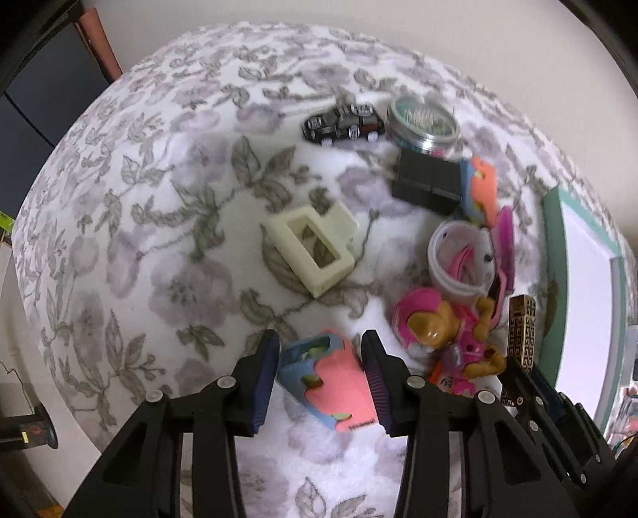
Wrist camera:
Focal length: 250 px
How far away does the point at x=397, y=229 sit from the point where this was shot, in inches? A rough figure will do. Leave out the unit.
7
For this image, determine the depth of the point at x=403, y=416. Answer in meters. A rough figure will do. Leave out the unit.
0.07
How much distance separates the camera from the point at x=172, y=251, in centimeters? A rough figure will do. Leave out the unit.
17
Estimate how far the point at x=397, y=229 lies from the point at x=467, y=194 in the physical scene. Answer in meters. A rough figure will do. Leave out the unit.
0.07
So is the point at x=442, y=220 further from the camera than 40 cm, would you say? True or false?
false
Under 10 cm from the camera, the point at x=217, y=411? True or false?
true
